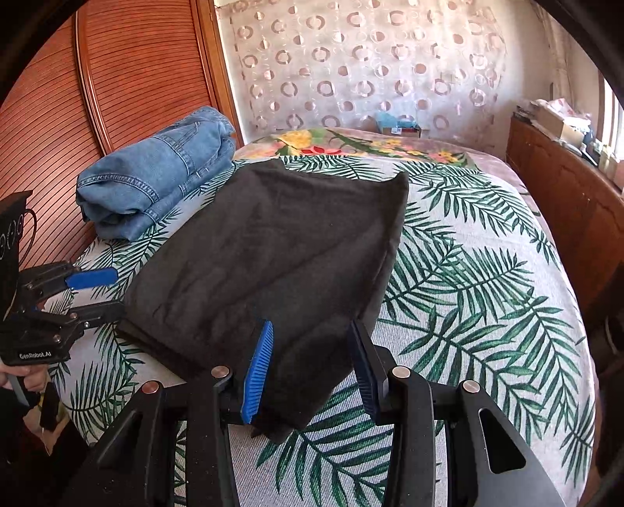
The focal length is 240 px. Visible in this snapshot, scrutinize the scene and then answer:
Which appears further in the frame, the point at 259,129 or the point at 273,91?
the point at 259,129

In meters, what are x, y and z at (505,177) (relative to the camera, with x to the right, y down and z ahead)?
(0.889, -0.405, 0.797)

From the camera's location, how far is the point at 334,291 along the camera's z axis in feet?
0.572

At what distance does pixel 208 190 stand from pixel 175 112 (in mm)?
892

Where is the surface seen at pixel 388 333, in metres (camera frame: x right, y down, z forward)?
(0.049, 0.041, 0.144)

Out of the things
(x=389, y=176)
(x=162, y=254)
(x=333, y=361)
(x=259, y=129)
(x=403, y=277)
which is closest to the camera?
(x=333, y=361)

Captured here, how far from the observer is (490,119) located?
4.032ft

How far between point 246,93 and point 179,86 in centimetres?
123.7

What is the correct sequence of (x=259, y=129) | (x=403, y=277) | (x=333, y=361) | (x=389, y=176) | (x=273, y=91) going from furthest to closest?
1. (x=259, y=129)
2. (x=273, y=91)
3. (x=389, y=176)
4. (x=403, y=277)
5. (x=333, y=361)

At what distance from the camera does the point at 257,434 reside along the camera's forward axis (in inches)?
4.30

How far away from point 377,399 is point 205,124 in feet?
1.336

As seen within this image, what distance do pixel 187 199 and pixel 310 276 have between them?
0.254m

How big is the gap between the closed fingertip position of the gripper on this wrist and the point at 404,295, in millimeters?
75

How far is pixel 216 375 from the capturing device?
81 mm

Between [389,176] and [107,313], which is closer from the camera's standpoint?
[107,313]

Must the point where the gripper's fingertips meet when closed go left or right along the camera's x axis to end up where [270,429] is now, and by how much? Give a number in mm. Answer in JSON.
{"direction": "left", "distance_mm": 21}

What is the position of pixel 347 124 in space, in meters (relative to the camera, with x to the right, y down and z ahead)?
(0.313, -1.177, 1.777)

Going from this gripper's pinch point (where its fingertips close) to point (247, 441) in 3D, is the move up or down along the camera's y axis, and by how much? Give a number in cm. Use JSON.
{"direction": "down", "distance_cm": 5.8}

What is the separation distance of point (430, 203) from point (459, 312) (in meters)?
0.140

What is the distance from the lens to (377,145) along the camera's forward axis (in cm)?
111.5

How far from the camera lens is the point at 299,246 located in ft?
0.700

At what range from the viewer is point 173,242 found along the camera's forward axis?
0.748ft

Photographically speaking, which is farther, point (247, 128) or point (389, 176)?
point (247, 128)

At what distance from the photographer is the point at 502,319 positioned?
0.132 meters

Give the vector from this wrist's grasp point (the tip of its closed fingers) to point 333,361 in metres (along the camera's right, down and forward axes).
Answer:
(0.013, 0.018, 0.007)

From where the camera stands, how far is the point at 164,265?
20.8cm

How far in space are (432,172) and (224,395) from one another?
344 mm
